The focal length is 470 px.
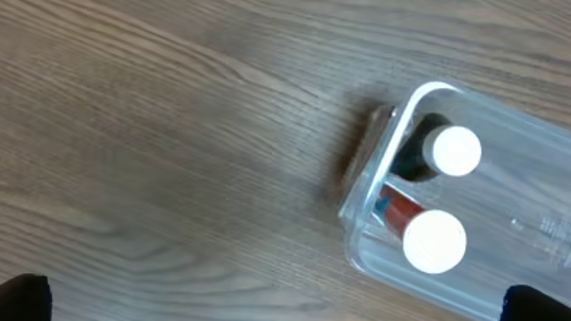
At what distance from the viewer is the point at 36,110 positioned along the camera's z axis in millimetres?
368

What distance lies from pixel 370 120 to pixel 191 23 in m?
0.17

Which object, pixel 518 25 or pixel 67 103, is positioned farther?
pixel 518 25

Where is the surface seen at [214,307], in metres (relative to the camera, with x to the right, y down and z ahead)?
(-0.059, 0.121, 0.395)

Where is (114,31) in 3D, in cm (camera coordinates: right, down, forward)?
(-13.7, -10.4, 36.8)

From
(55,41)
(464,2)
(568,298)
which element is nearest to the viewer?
(55,41)

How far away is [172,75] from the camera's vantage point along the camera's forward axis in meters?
0.38

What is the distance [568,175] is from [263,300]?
28.4 cm

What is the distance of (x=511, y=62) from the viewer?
1.309 feet

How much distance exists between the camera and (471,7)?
39.2 cm

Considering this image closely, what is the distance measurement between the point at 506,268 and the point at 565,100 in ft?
0.50

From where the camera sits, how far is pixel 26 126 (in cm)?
36.9

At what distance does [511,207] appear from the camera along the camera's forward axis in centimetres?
41.0

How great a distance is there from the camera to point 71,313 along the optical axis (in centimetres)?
38.6

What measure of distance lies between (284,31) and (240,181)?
12.8cm

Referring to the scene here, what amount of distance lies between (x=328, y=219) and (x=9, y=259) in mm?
263

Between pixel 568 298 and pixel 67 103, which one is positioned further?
pixel 568 298

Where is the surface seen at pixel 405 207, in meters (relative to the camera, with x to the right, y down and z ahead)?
(0.073, 0.028, 0.289)

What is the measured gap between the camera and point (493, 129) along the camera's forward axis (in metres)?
0.40

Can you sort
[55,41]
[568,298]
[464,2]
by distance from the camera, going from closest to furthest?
[55,41] → [464,2] → [568,298]

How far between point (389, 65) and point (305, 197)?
0.13m

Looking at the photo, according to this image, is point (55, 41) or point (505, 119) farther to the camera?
point (505, 119)

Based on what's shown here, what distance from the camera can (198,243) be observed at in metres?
0.39
